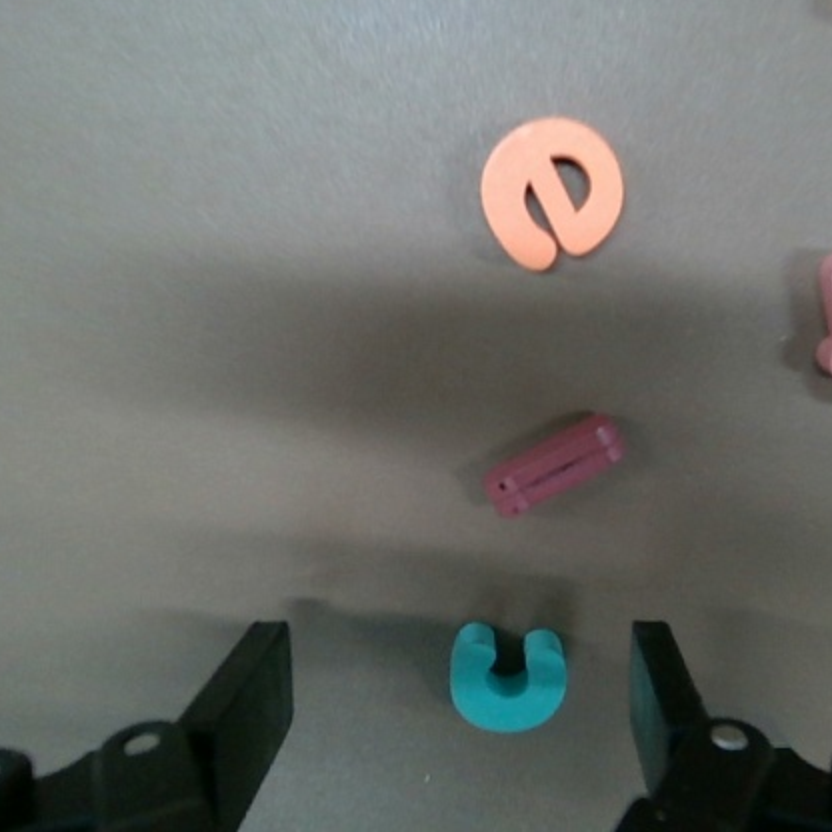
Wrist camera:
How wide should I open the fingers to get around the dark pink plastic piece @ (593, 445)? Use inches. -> 0.4 in
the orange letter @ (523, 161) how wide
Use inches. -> 1.0 in
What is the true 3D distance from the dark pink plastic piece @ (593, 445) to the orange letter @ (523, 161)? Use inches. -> 2.2 in
